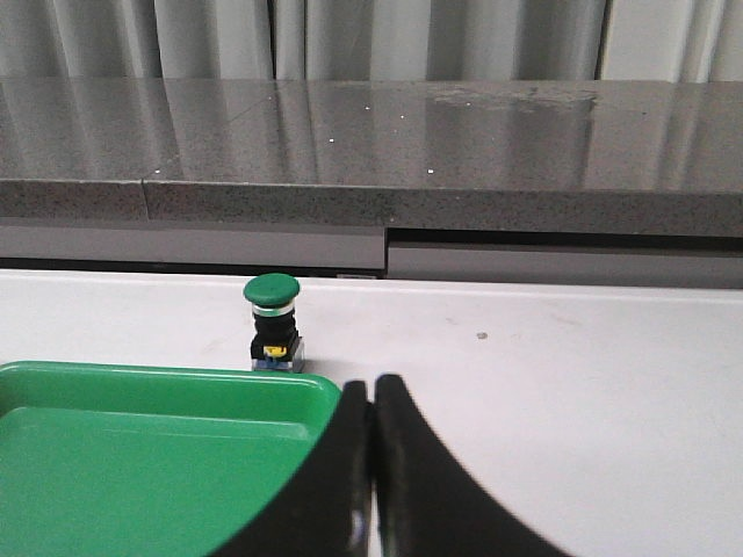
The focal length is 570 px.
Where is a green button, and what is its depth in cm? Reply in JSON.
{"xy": [274, 323], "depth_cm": 38.8}
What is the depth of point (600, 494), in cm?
32.7
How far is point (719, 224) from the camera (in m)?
0.496
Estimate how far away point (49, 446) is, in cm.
36.2
